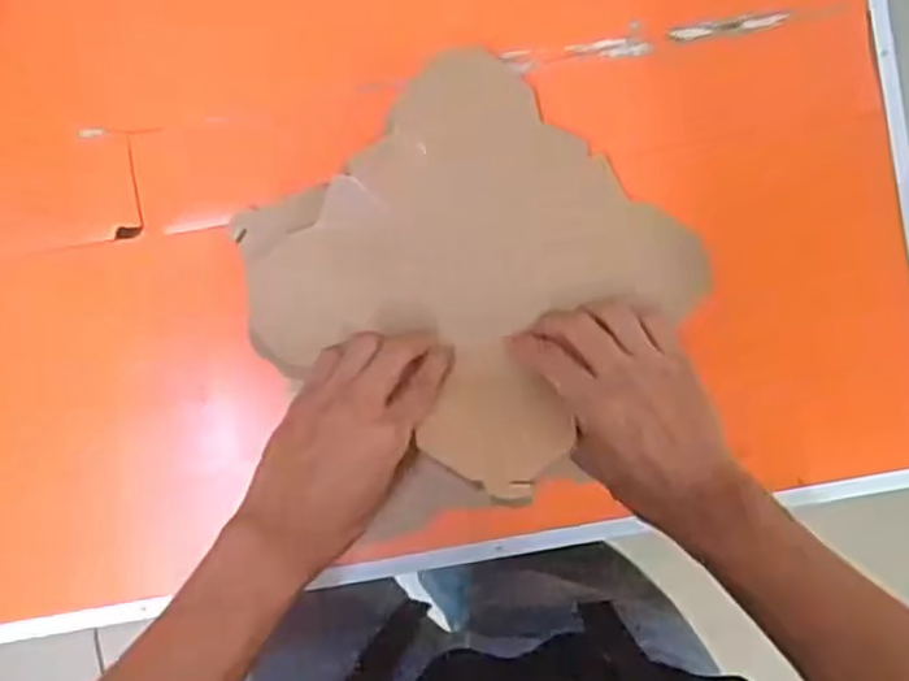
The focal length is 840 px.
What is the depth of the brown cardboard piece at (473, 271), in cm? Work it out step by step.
Edge pixels: (235, 219), (531, 491)
Real span ~ 27.1 cm
Apparent span = sqrt((531 - 235)**2 + (491 - 219)**2) = 402 px
Depth = focal length * real span / apparent span = 840 * 27.1 / 402 = 56.6 cm
